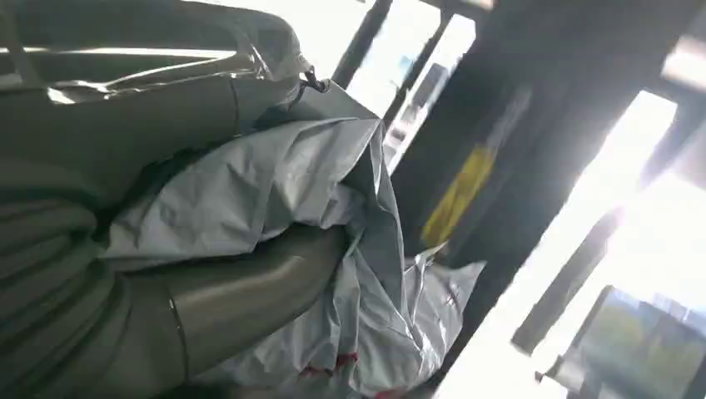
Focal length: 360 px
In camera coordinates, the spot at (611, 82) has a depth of 270 mm.
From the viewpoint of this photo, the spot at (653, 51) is 262 mm away.
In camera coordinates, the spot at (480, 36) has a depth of 307 mm.
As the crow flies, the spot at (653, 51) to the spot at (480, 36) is 126 mm.
